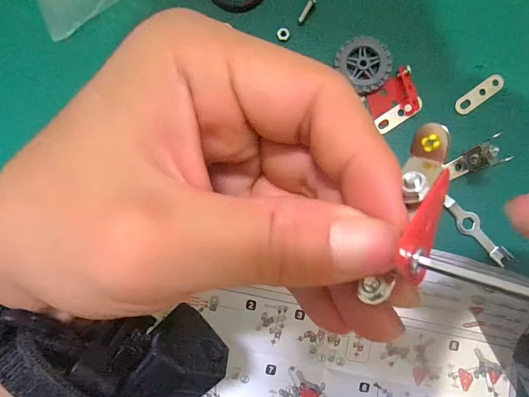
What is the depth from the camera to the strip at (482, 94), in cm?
19.7
